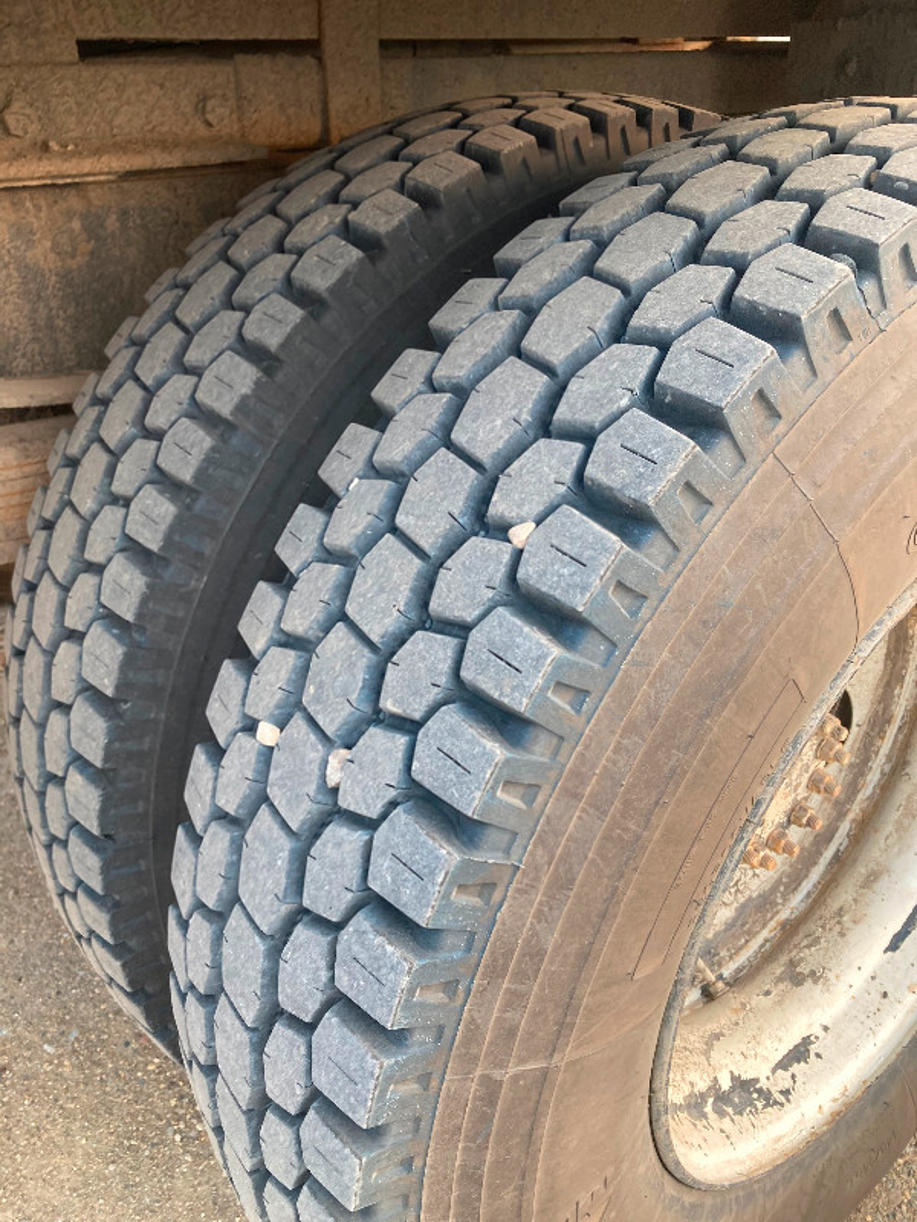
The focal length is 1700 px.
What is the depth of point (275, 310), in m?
1.032
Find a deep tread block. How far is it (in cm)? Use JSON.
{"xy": [726, 385], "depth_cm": 80.1}
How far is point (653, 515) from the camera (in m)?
0.798
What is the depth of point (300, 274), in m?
1.035
